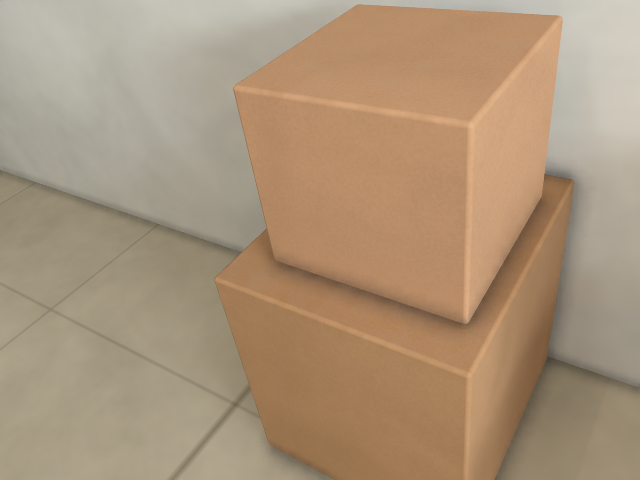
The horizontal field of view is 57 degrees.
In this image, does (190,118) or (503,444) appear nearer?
(503,444)

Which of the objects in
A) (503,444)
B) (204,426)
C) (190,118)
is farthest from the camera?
(190,118)

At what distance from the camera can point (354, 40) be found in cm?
95.4

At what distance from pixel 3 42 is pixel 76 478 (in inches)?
60.44

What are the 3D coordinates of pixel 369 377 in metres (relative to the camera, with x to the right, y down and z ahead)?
(0.083, 0.231, 0.980)

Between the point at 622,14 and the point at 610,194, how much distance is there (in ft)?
1.148

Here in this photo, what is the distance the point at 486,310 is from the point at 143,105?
133.5cm

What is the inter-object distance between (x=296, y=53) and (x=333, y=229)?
0.291 m

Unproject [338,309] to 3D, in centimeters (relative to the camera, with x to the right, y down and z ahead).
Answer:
(3.1, 11.6, 97.1)

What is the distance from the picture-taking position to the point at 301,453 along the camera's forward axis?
1.333 metres

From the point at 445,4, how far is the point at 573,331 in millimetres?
823

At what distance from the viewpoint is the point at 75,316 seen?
1.880 metres

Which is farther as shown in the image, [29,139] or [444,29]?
[29,139]

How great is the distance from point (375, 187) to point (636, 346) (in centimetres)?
87.5

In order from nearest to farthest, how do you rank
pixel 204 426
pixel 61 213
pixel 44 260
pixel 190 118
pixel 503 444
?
pixel 503 444
pixel 204 426
pixel 190 118
pixel 44 260
pixel 61 213

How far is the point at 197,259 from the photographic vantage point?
6.649 ft

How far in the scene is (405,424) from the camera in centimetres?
100.5

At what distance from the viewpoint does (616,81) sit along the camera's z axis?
1.022 metres

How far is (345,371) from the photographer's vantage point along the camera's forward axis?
101.2 centimetres

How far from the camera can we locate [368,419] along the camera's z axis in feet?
3.500

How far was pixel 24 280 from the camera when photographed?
2.067m

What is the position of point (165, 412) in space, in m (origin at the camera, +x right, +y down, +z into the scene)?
(-0.406, 0.453, 1.534)

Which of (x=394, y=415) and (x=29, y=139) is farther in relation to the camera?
(x=29, y=139)
